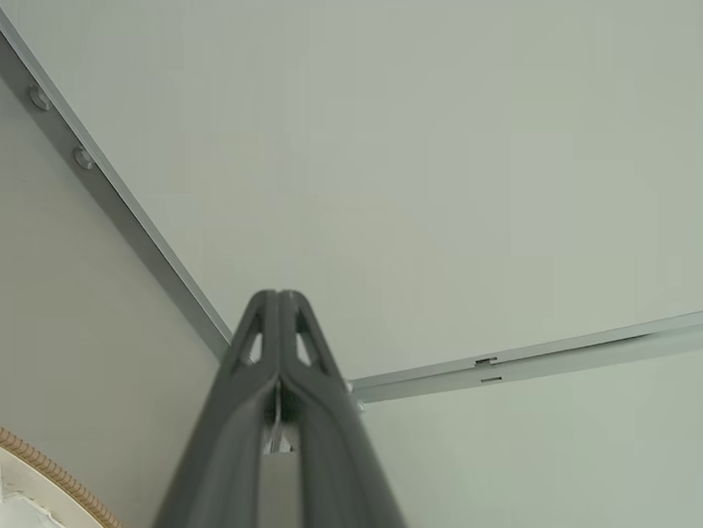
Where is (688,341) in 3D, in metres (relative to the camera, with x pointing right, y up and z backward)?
(0.536, -0.127, -0.823)

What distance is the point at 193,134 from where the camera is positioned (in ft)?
2.08

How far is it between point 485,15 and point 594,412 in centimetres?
72.2

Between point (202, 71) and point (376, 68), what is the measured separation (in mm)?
216

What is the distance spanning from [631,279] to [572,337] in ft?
0.42

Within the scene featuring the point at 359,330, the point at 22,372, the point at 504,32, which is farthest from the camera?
the point at 359,330

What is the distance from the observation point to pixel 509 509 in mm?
1103

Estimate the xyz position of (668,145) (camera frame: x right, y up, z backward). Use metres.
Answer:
(0.385, 0.143, -0.650)

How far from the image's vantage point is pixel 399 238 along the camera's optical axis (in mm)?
728

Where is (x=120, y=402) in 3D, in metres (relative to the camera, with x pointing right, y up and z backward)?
(-0.345, -0.207, -0.638)

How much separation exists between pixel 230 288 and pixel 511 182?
17.57 inches

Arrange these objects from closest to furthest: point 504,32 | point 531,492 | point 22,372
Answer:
point 22,372 < point 504,32 < point 531,492

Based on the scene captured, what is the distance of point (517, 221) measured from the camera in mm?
715

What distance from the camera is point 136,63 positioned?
23.00 inches

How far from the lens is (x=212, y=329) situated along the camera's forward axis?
0.87 m

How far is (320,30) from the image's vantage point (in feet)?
1.89

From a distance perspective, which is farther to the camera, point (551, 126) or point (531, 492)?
point (531, 492)

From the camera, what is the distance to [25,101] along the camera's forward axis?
0.65 metres

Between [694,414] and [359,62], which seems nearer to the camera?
[359,62]

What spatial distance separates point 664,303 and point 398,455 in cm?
55.2

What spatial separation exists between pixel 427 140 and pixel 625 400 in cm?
62.0

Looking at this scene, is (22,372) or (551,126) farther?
(551,126)

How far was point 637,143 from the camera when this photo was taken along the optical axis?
2.133ft
